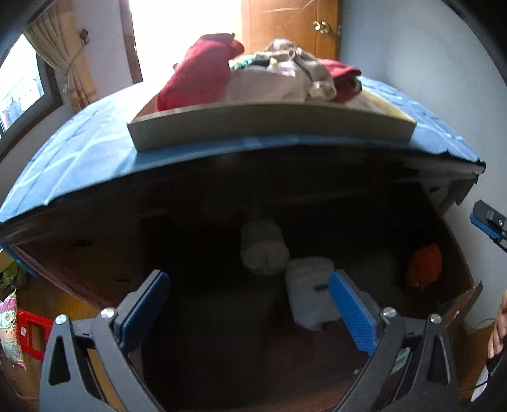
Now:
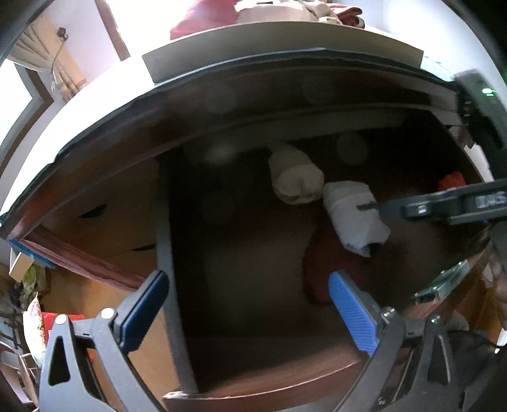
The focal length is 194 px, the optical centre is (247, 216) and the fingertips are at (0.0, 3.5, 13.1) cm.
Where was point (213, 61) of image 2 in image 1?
[198, 138]
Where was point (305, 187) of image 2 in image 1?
[270, 261]
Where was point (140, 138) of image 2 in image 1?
[125, 203]
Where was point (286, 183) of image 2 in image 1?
[253, 255]
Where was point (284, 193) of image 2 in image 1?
[250, 264]
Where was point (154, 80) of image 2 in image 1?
[138, 150]
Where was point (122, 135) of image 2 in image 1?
[109, 198]
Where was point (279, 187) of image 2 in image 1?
[246, 258]
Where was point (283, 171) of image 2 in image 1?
[251, 244]
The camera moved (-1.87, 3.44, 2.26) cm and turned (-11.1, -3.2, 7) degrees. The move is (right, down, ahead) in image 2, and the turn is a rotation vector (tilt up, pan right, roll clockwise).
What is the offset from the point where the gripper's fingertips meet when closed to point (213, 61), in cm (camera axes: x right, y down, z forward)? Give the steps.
In image 1: (198, 138)
Lens distortion: too large to triangulate
Depth by eye ≈ 11.3 cm
Right of the camera ≈ -2.7 cm
Down from the camera ≈ -12.1 cm
Offset = (right, down, depth) - fingertips = (-2.7, -12.1, 11.3) - (0.0, 3.5, 13.1) = (-2.7, -15.6, -1.8) cm
Is that point where the fingertips would close? no
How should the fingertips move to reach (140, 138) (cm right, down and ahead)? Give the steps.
In image 1: (125, 203)
Lens distortion: too large to triangulate
Depth by eye ≈ 12.7 cm
Right of the camera ≈ -8.5 cm
Down from the camera ≈ -6.1 cm
Offset = (right, down, depth) - fingertips = (-8.5, -6.1, 12.7) - (0.0, 3.5, 13.1) = (-8.5, -9.6, -0.4) cm
Is that point where the fingertips would close? no
